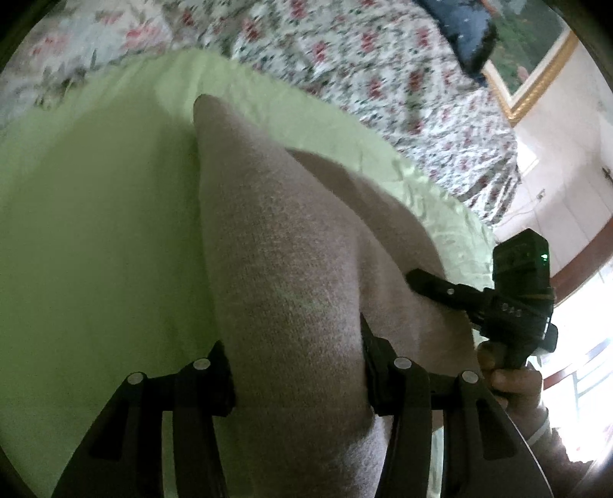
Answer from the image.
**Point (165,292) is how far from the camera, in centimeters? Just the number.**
13.5

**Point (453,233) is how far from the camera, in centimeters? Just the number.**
52.4

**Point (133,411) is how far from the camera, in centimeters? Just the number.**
4.7

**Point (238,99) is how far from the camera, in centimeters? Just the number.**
27.9

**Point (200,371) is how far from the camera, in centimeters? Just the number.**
7.4

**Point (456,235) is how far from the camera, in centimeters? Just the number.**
52.6

